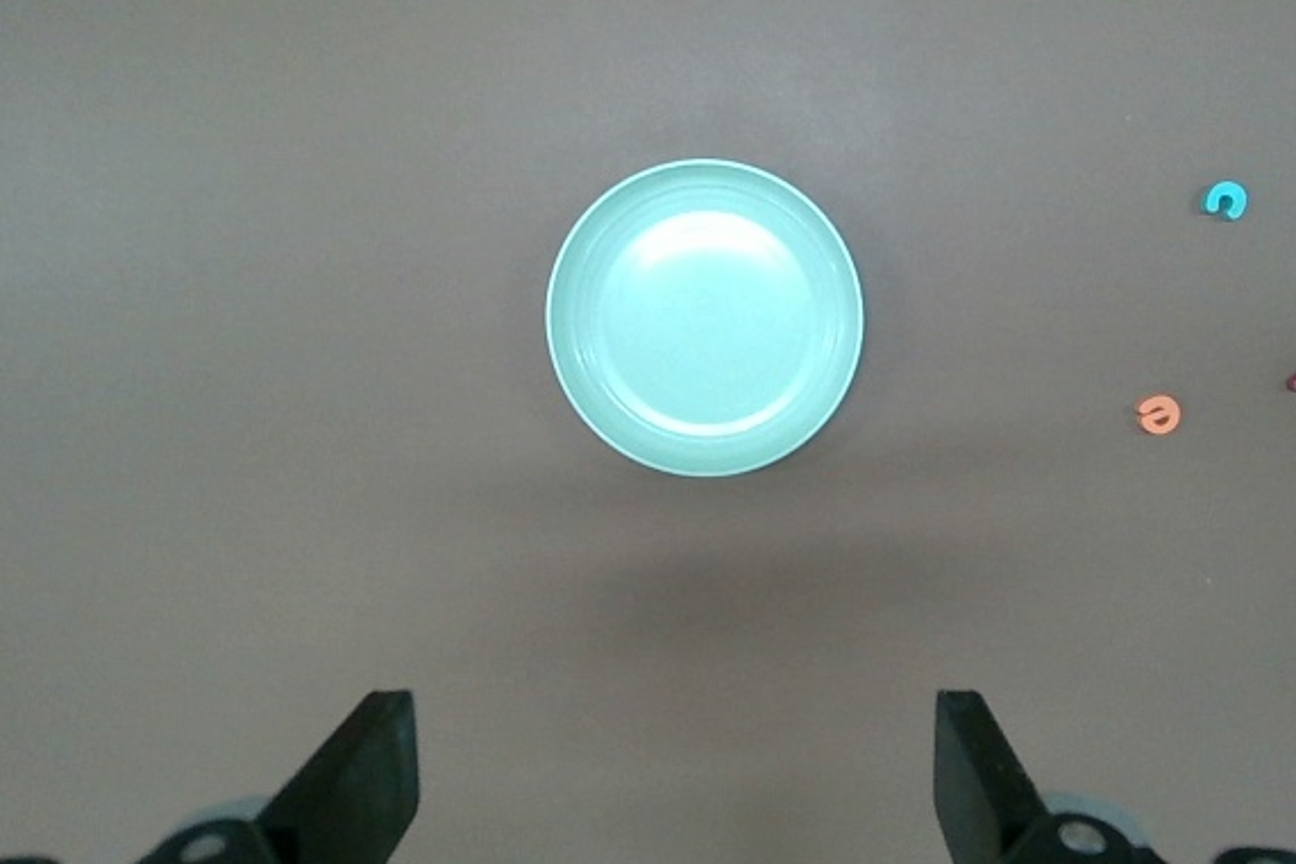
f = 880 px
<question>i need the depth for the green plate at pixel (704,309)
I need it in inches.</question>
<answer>~22.3 inches</answer>
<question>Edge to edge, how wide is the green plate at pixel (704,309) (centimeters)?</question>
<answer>~19.5 centimeters</answer>
